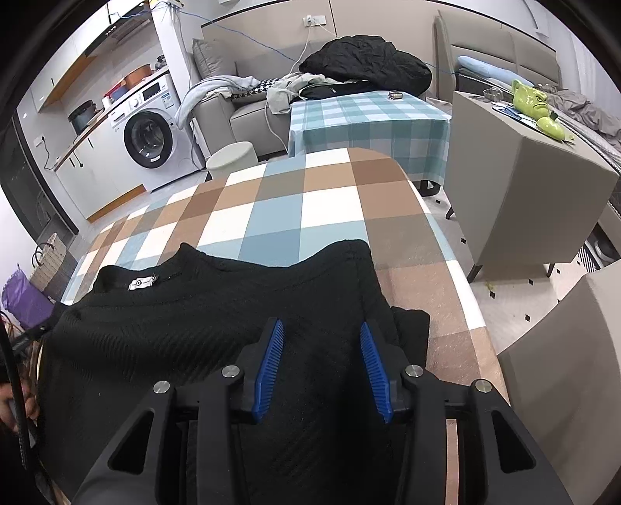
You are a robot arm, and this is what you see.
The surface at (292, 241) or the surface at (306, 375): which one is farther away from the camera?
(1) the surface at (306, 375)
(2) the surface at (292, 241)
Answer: 2
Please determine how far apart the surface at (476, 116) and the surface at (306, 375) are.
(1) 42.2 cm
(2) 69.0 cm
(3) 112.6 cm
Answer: 2
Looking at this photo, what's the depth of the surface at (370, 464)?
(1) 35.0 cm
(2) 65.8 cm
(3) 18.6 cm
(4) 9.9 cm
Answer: 4
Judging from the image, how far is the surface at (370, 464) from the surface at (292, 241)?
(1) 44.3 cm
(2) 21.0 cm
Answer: 2
